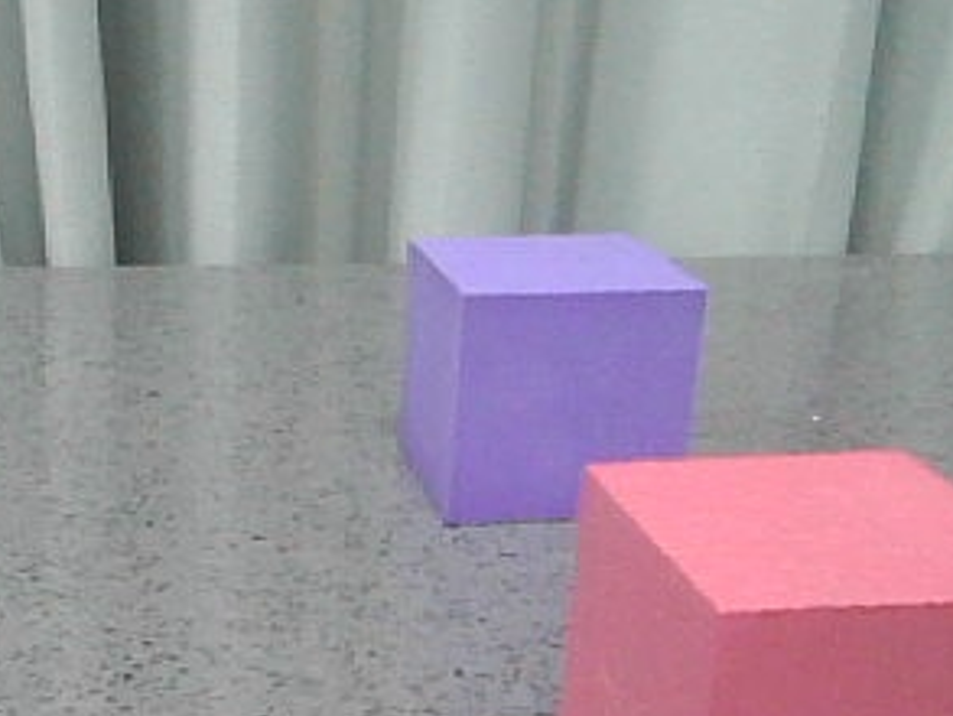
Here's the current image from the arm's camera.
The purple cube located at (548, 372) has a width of 8 cm.
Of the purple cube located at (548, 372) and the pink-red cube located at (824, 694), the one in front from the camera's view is the pink-red cube.
